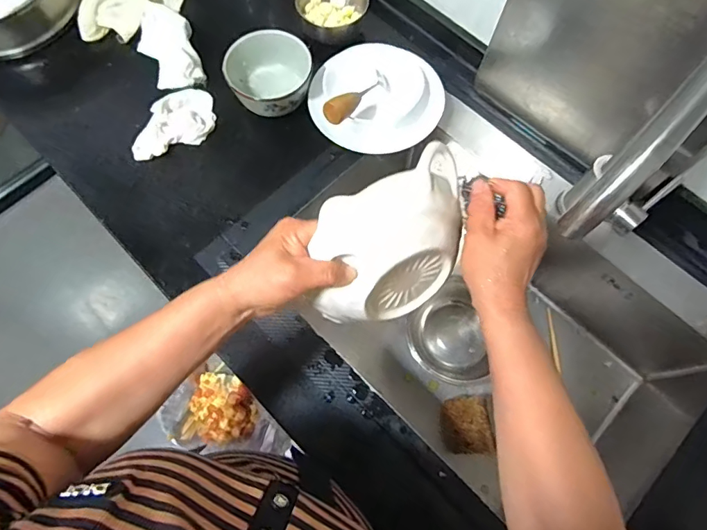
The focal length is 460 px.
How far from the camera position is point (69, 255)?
1.387 meters

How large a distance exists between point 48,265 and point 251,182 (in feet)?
3.469

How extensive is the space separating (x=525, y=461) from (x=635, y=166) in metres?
0.219

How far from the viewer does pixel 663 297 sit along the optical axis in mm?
612

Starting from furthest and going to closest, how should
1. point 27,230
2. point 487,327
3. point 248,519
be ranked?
point 27,230 → point 487,327 → point 248,519

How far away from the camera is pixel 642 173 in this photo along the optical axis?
0.313 m

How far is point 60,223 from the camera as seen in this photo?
4.521ft

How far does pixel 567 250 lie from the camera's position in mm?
719

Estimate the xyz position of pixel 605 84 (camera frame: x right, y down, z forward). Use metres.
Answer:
(0.325, -0.232, 0.596)

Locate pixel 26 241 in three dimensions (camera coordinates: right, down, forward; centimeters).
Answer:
(-97.5, -7.1, 137.6)

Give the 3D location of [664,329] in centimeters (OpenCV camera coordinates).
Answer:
(46.9, 9.7, 69.7)

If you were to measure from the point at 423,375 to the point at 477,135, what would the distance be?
39.2cm

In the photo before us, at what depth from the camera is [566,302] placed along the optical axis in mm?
755

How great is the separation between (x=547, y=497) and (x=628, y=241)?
443 mm

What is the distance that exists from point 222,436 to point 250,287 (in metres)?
0.376

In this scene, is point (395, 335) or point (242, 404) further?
point (395, 335)

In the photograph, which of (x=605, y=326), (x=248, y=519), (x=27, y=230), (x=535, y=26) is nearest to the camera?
(x=248, y=519)

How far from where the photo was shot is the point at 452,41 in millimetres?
743

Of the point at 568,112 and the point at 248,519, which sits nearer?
the point at 248,519

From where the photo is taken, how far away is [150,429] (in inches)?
24.18

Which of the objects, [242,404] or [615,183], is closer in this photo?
[615,183]

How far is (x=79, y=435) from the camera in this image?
326 mm

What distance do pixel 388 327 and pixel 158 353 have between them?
1.511 ft
